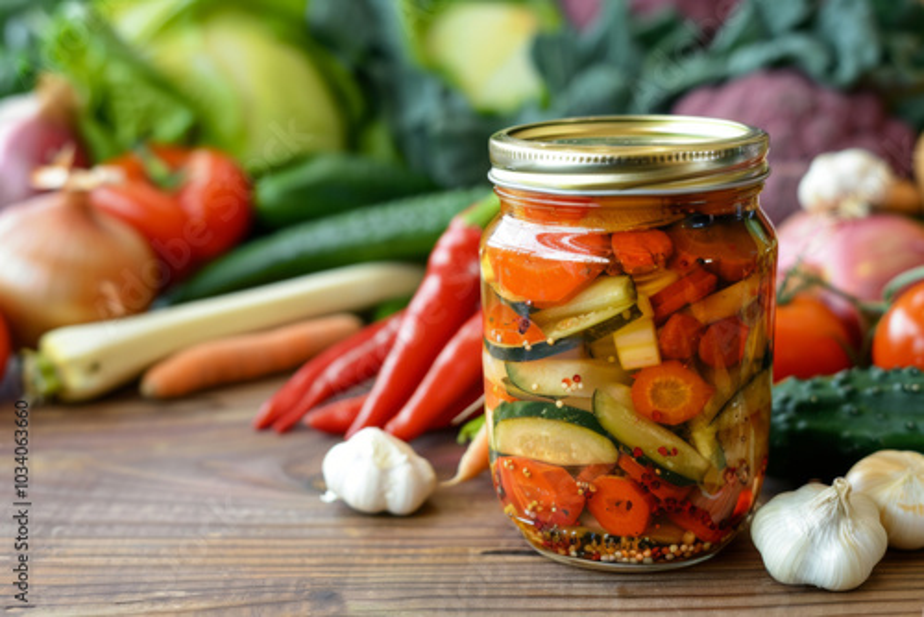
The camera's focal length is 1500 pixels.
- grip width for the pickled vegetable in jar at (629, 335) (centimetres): 8
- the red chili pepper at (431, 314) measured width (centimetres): 2
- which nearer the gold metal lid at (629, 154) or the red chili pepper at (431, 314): gold metal lid
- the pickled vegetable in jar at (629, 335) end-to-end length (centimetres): 12
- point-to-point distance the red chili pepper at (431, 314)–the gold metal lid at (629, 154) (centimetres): 15
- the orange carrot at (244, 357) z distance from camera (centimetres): 59
